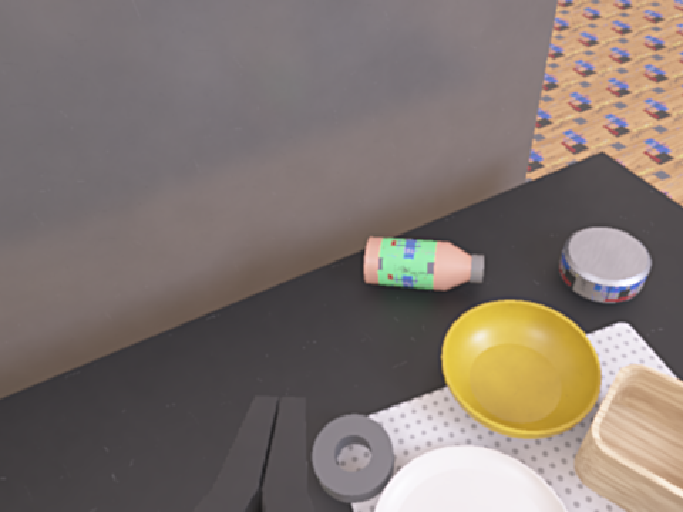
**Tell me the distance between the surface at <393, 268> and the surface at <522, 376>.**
168 mm

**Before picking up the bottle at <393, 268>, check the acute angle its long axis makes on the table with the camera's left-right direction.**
12°

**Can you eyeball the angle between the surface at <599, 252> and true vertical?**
90°

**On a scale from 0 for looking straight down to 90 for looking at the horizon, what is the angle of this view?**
43°

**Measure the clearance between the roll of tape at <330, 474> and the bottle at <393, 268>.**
156 mm

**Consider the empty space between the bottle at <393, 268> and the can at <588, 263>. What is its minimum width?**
84 mm

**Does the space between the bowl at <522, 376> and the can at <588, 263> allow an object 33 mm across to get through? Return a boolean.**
true

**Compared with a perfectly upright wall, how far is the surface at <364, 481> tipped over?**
90°

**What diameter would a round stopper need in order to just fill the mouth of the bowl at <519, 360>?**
132 mm

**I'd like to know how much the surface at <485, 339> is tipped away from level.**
35°

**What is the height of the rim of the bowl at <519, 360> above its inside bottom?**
36 mm

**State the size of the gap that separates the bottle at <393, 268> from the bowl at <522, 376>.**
42 mm

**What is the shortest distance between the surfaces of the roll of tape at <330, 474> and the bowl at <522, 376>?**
66 mm

